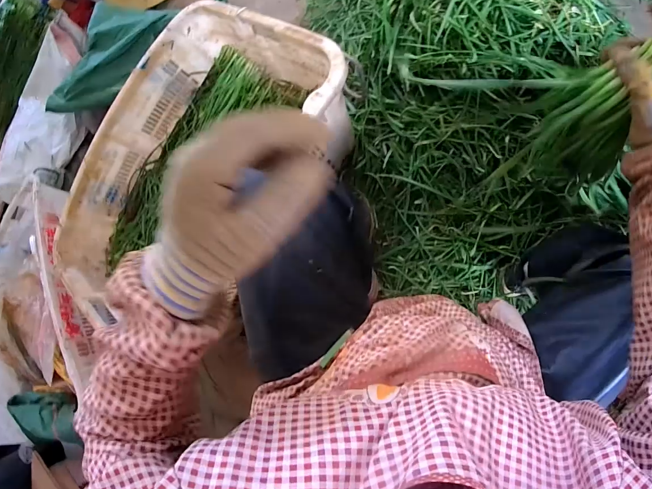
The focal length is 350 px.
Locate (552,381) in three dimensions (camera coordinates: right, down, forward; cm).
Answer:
(25.4, 16.1, 31.5)

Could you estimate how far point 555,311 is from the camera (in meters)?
0.37

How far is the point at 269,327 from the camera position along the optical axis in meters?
0.38

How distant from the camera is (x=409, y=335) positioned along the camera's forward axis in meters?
0.35

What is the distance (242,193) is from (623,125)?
32.3 cm

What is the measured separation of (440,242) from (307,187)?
23.29 inches

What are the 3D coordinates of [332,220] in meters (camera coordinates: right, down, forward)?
(0.008, -0.029, 0.420)

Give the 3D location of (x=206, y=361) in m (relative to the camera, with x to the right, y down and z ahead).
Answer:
(-0.352, 0.321, 0.912)

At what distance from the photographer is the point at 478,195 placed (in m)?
0.68

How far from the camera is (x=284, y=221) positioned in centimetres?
18.8

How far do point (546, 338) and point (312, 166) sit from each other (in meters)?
0.34

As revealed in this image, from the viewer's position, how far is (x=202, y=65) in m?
0.74

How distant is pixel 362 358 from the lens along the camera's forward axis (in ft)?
1.14

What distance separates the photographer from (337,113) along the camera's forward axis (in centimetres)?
60.3

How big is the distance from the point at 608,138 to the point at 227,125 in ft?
1.08

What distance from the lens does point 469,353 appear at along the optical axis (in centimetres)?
30.5

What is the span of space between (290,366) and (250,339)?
6.6 centimetres
